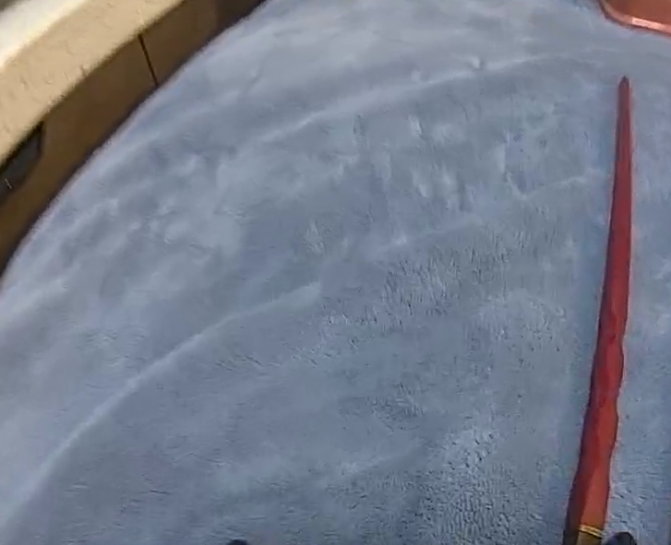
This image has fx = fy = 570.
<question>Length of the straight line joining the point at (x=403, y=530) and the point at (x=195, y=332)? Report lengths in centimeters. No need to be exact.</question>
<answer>8 cm</answer>
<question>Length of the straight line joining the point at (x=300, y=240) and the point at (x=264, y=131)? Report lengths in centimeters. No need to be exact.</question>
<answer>7 cm</answer>
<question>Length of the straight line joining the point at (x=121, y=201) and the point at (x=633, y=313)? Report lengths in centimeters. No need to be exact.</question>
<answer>19 cm</answer>
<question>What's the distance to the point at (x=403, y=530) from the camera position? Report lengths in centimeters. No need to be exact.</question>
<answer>11 cm</answer>
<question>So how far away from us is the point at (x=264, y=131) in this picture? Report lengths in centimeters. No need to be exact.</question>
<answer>23 cm</answer>
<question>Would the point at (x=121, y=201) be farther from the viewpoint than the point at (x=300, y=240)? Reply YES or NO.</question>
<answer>YES</answer>
